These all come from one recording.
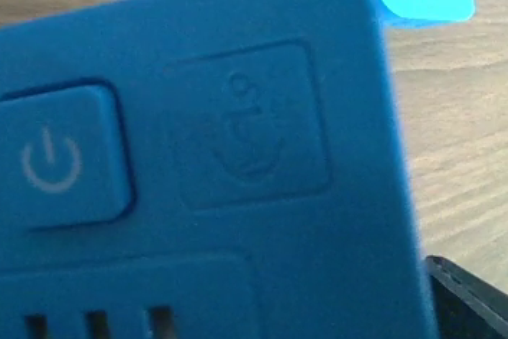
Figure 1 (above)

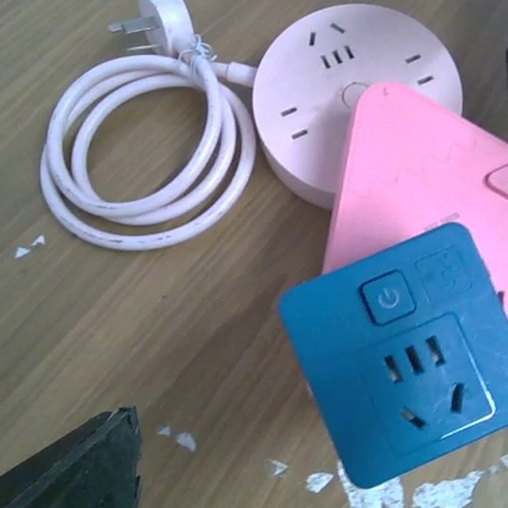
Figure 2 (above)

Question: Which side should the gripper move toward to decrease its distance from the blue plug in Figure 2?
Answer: right

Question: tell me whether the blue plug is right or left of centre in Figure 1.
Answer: left

